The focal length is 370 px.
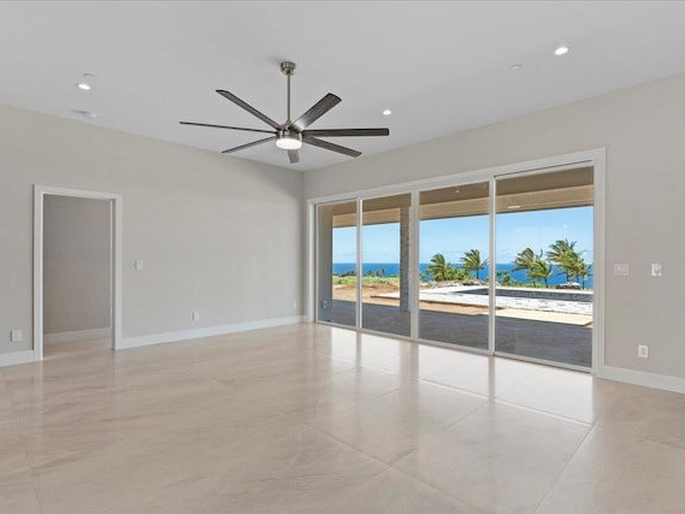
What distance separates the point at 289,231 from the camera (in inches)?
295

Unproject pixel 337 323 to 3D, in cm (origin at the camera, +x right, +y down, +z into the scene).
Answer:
(-9, 131, 724)

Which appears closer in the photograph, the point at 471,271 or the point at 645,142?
the point at 645,142

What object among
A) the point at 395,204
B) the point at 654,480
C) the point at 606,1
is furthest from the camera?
the point at 395,204

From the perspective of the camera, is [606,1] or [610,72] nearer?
[606,1]

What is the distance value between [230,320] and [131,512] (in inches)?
187

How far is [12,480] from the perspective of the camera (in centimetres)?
223

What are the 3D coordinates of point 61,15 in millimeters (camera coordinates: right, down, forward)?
(-2118, -1832, 2836)

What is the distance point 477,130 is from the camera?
5052 mm

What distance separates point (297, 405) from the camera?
3318 mm

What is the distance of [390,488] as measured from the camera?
2.11 metres

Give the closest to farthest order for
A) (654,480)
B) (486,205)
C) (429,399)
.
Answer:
(654,480)
(429,399)
(486,205)

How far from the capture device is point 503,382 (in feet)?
12.7

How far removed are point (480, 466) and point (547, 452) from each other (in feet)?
1.77

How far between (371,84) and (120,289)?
4488 mm

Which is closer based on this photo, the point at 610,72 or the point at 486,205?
the point at 610,72

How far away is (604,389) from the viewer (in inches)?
143

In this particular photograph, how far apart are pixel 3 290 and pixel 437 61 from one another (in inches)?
222

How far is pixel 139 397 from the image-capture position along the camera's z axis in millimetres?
3554

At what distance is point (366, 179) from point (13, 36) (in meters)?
4.68

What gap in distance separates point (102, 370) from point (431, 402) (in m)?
3.84

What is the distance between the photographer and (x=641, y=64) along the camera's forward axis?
3.36m

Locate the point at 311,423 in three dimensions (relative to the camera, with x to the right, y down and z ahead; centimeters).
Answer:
(-25, 133, 295)
